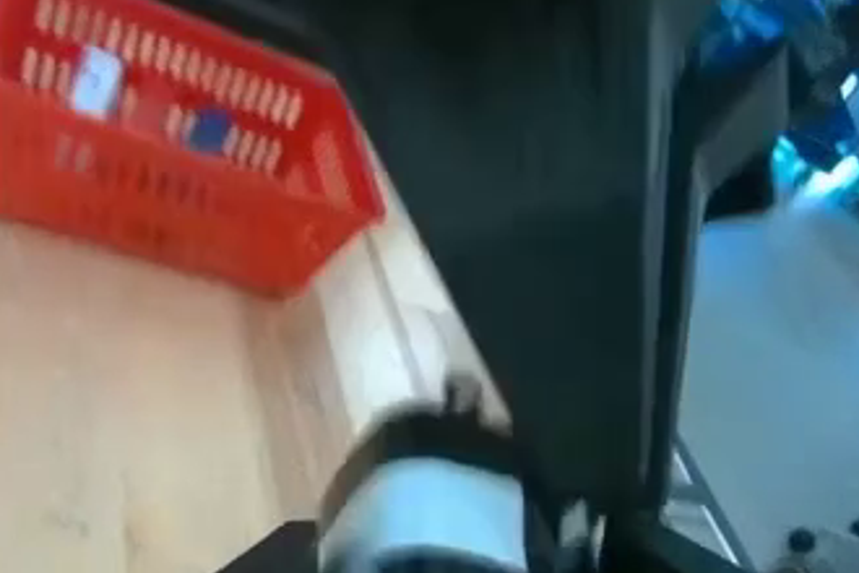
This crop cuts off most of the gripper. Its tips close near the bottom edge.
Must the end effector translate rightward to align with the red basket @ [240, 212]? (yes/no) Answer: no
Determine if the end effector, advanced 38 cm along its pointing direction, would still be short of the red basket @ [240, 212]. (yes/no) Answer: no
